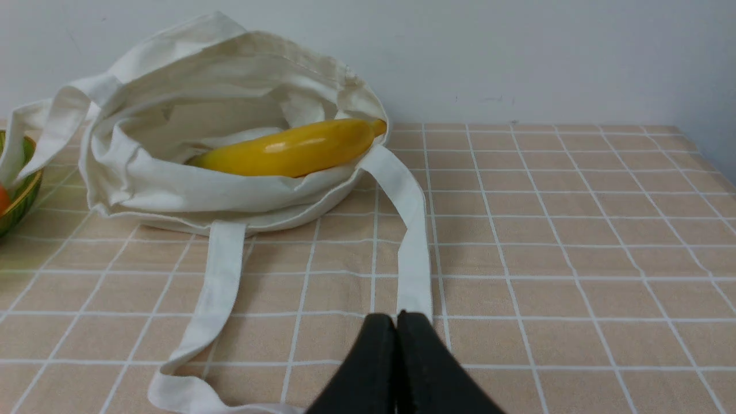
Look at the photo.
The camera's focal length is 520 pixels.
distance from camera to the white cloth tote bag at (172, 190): 35.6 cm
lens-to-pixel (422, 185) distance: 48.9 cm
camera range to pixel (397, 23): 51.4 cm
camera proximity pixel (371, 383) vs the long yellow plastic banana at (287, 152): pixel (371, 383)
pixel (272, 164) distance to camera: 40.7 cm
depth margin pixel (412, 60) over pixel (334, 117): 7.5 cm
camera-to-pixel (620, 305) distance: 36.2 cm
